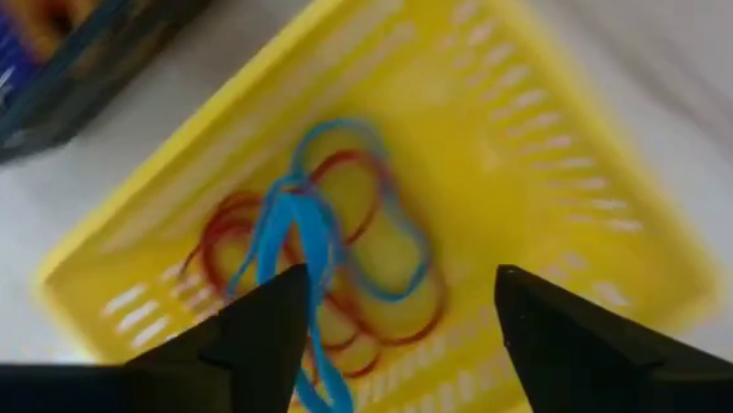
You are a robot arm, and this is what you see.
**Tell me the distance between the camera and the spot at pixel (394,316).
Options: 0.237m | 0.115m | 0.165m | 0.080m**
0.165m

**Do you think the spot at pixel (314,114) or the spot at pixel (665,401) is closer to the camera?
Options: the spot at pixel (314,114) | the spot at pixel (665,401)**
the spot at pixel (665,401)

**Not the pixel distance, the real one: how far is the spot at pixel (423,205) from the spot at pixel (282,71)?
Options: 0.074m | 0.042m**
0.074m

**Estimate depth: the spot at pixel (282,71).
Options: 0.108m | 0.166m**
0.108m

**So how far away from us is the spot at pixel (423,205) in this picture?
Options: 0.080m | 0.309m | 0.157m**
0.157m

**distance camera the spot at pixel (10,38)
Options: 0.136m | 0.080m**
0.136m

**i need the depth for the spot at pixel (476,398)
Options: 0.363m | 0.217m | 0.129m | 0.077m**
0.129m

